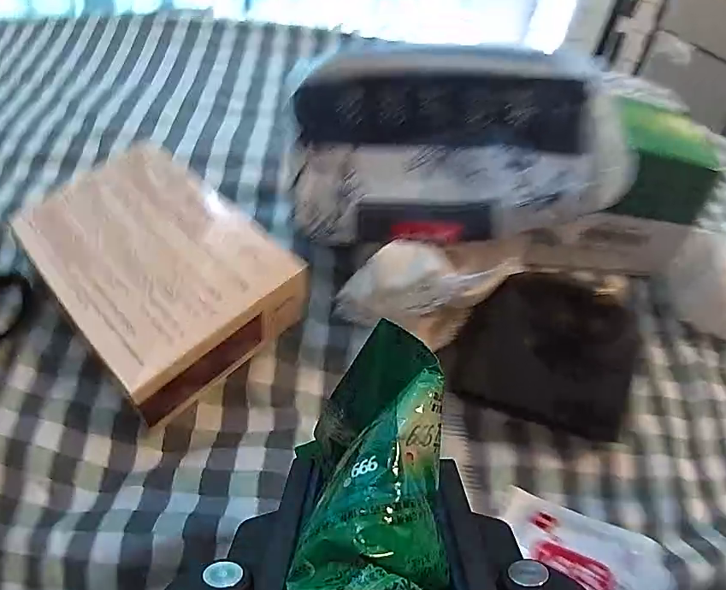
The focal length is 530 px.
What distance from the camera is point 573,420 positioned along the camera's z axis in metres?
0.163

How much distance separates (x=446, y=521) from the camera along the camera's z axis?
0.295 feet

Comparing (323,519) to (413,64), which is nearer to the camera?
(323,519)

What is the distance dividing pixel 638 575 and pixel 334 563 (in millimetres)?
118

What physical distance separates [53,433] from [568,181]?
0.181m

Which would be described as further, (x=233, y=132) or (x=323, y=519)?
(x=233, y=132)

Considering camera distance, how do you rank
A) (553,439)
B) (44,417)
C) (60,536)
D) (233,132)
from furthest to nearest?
(233,132), (553,439), (44,417), (60,536)

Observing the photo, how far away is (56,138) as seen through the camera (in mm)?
231

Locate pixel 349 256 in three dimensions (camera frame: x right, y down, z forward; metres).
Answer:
(-0.005, -0.015, 0.203)

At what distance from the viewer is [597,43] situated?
51.07 inches

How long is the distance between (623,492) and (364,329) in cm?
11.1

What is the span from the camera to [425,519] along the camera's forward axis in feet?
0.281

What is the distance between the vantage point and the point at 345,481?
0.092 metres

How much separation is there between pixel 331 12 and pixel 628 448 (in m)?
1.927

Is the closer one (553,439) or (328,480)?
(328,480)

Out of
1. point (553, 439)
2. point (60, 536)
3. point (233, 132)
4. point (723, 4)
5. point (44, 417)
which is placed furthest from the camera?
point (723, 4)

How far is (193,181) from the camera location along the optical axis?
0.180 m

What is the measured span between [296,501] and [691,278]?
0.224 m

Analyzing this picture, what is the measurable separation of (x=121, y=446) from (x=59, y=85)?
236mm

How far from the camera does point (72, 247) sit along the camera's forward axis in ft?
0.509

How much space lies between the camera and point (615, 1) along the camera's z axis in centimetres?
118.9

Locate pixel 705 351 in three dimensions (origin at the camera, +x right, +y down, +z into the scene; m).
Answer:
(0.162, 0.024, 0.209)

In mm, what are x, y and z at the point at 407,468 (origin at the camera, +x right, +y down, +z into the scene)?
(8, 32, 93)
